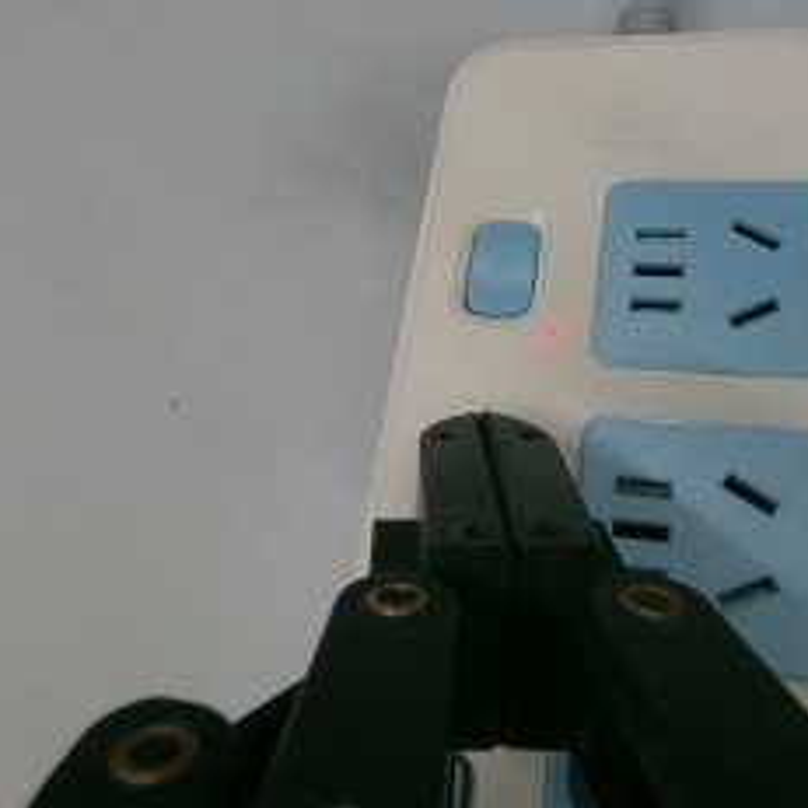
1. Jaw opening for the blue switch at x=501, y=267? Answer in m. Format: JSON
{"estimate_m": 0.011}
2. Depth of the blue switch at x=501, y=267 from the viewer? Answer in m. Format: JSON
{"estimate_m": 0.126}
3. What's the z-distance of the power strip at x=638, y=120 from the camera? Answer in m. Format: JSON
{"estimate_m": 0.131}
